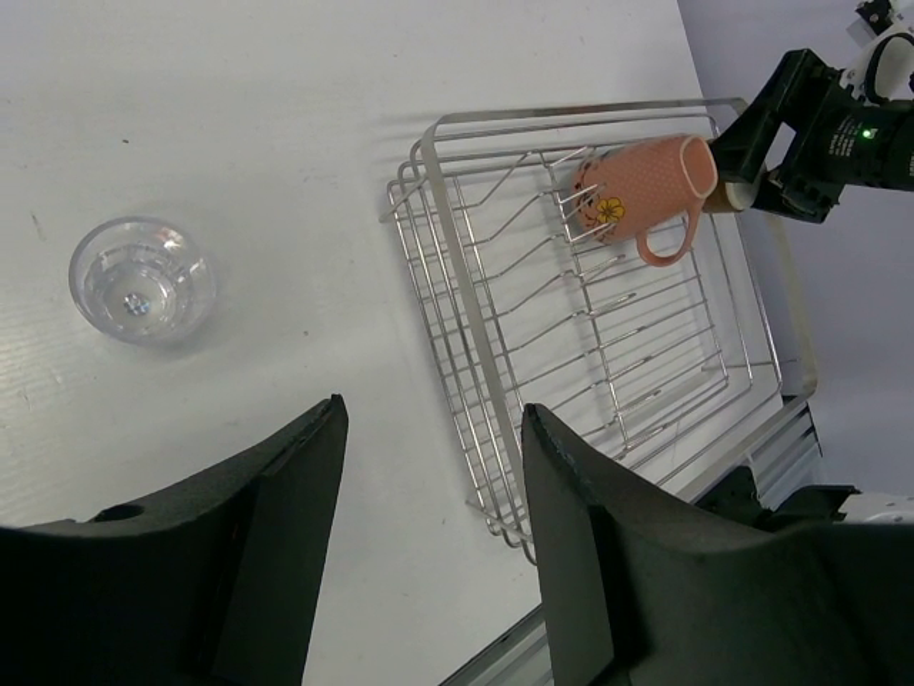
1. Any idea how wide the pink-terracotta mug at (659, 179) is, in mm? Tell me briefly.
The pink-terracotta mug at (659, 179): about 105mm.
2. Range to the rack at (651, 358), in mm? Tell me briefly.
598mm or so.
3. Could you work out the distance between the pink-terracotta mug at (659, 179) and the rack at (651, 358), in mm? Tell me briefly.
Just about 218mm.
